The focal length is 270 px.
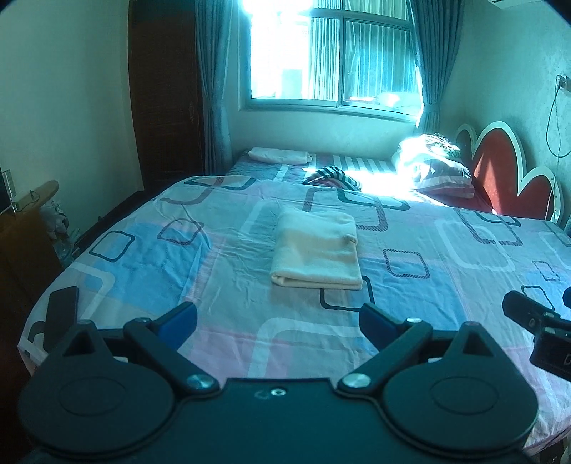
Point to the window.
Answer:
(332,57)

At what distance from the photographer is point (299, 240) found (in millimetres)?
589

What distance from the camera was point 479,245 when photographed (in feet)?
2.13

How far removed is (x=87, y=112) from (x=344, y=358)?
108.38 inches

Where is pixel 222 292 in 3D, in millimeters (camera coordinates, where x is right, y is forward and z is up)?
(-109, 492, -96)

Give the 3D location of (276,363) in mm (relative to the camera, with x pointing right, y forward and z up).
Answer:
(-5, 371, -182)

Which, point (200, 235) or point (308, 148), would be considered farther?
point (308, 148)

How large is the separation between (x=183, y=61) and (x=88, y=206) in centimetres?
164.3

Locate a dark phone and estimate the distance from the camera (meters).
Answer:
[61, 318], 0.372 meters

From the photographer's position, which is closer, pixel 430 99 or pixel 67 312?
pixel 67 312

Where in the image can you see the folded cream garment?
(316, 250)

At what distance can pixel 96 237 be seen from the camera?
2045 mm

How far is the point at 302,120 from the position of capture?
220.0cm

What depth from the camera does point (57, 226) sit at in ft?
4.61

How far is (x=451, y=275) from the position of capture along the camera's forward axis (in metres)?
0.54

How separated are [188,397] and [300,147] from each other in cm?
244.1

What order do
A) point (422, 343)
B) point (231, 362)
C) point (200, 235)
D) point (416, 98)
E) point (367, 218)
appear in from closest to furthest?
point (422, 343), point (231, 362), point (200, 235), point (367, 218), point (416, 98)

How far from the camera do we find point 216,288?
1.643 ft

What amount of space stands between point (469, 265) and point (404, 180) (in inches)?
53.54

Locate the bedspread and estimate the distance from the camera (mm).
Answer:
[143, 257], 560 mm

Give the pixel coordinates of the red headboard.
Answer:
(500, 175)

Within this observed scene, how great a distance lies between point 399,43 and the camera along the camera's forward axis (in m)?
1.70
